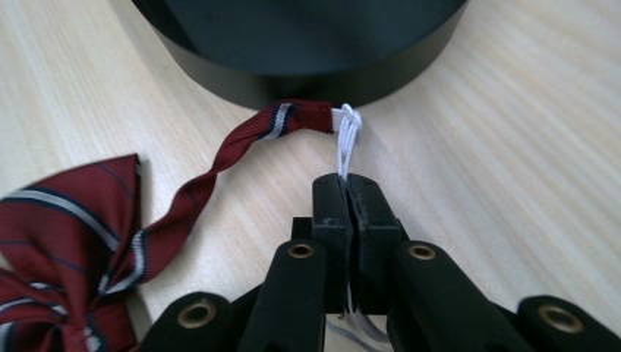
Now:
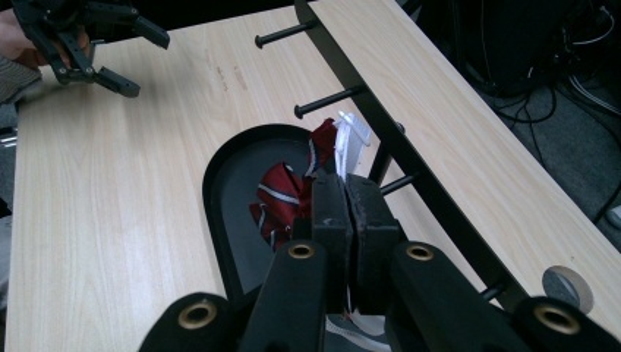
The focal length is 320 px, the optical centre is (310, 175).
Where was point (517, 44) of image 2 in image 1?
out of view
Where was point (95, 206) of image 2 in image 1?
out of view
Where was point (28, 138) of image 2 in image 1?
out of view
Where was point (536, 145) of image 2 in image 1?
out of view
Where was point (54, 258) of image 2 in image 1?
out of view
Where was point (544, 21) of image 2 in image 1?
out of view
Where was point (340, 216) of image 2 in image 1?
on the gripper
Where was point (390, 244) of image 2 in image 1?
on the gripper
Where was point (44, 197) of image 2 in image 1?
out of view
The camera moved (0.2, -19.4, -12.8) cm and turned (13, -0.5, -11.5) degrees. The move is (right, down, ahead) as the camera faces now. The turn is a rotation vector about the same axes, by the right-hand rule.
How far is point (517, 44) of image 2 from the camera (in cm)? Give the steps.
Match in image 1: out of view, so can't triangulate
Depth ≈ 116.1 cm
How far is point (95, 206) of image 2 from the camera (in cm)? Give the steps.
Match in image 1: out of view, so can't triangulate
Depth ≈ 35.3 cm
